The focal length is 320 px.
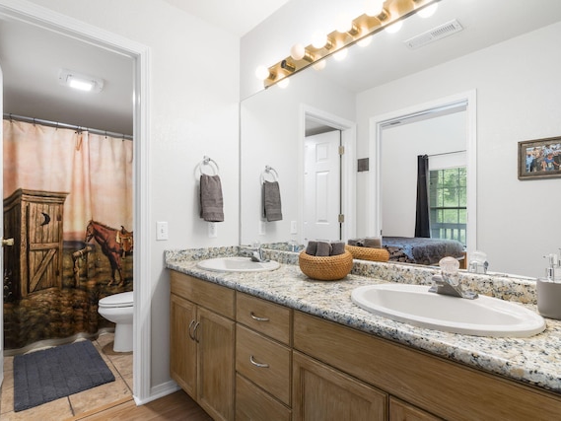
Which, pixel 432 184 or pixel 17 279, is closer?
pixel 432 184

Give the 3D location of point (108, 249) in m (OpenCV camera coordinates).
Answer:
(-1.63, 0.38, 3.01)

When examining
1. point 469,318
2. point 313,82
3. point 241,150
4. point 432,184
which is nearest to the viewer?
point 469,318

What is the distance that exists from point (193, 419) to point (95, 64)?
7.96ft

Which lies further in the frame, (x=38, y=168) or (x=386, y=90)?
(x=38, y=168)

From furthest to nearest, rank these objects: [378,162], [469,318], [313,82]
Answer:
[313,82]
[378,162]
[469,318]

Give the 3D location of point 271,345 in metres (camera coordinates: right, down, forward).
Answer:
(-0.03, 0.51, 1.21)

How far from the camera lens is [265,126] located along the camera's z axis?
2170mm

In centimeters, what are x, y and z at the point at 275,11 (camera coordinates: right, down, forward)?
(-3, -125, 202)

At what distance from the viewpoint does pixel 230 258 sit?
2.07m

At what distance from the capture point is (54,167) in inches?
107

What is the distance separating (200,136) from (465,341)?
71.3 inches

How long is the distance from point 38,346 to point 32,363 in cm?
35

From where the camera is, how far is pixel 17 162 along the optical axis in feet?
8.34

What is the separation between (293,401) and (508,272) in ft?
2.84

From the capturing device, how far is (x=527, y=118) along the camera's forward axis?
1064 mm

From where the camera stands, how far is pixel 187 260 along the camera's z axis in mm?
1997

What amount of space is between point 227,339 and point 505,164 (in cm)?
129

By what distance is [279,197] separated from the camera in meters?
2.08

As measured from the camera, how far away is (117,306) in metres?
2.47

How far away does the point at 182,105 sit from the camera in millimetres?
2000

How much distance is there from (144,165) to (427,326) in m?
1.62
